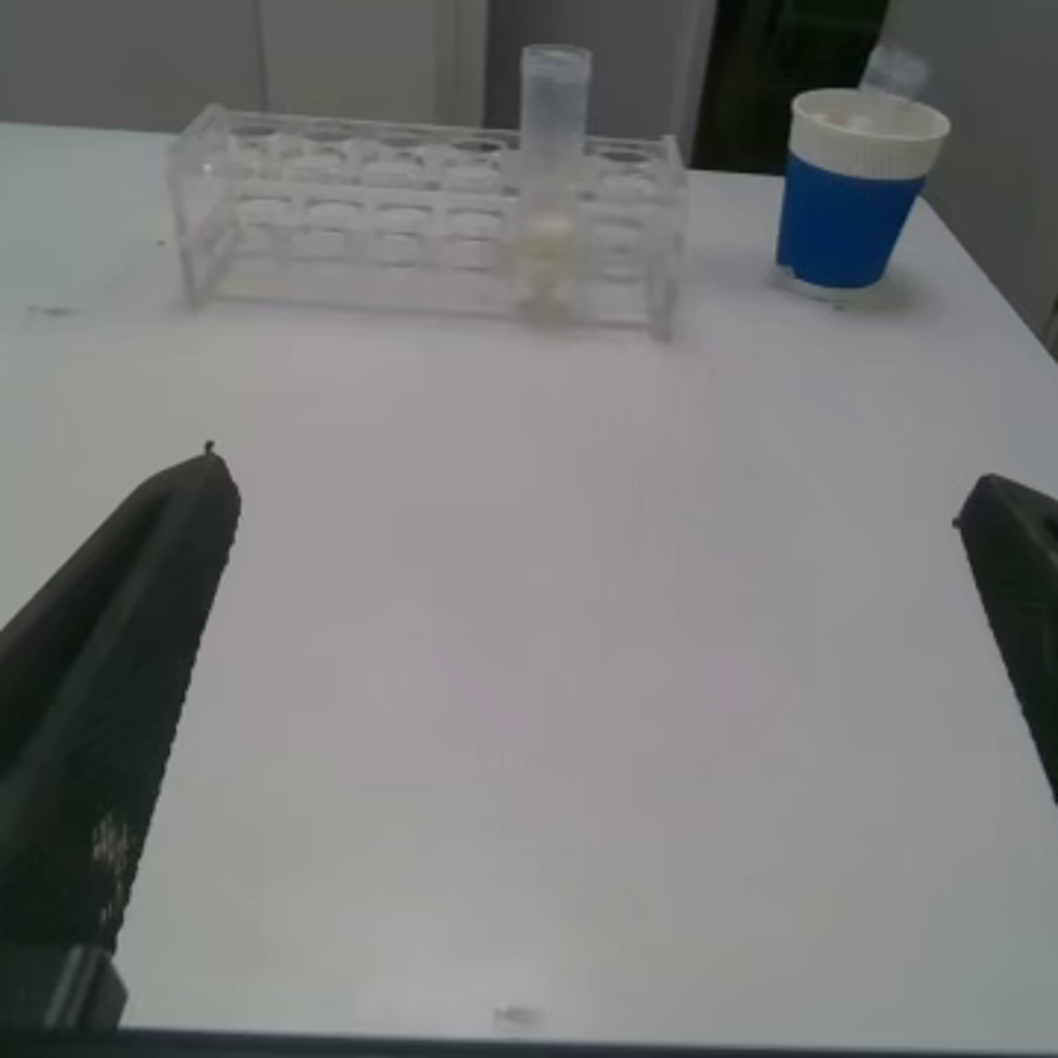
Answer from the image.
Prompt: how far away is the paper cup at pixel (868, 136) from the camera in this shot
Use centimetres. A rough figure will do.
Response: Approx. 45 cm.

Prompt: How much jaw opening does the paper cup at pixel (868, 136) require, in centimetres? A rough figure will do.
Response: Approx. 6 cm.

